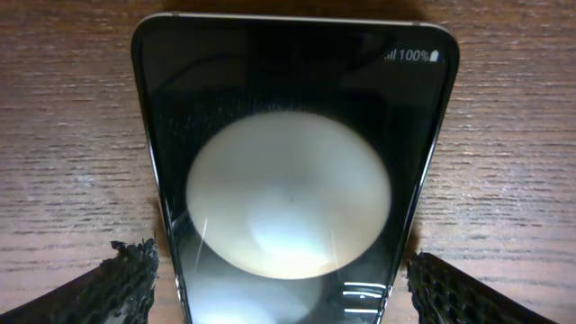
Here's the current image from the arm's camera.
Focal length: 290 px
Range to the phone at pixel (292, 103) in cm?
roughly 6.7 cm

In the wrist camera image, what side-to-side and up-down translation aligns the tool tip with the phone in cm?
0.2 cm right, then 5.5 cm up

